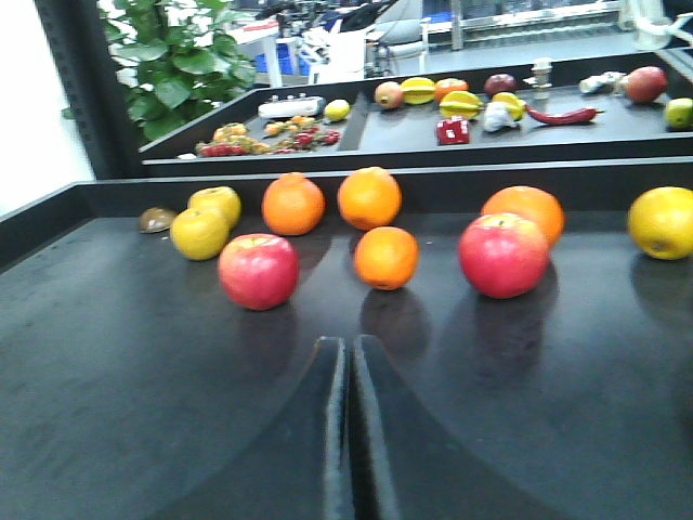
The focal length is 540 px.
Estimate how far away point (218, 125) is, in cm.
148.3
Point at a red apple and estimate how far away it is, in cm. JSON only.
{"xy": [258, 262], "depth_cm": 61.7}
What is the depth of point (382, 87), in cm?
148.9
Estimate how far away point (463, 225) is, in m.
0.804
